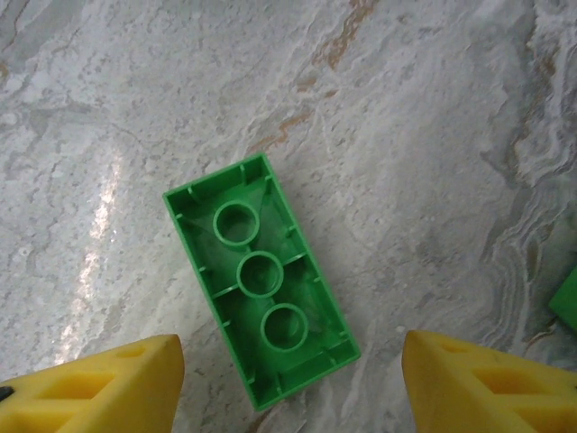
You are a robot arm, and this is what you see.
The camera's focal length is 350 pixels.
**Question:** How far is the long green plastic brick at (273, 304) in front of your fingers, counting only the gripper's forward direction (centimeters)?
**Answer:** 1.8

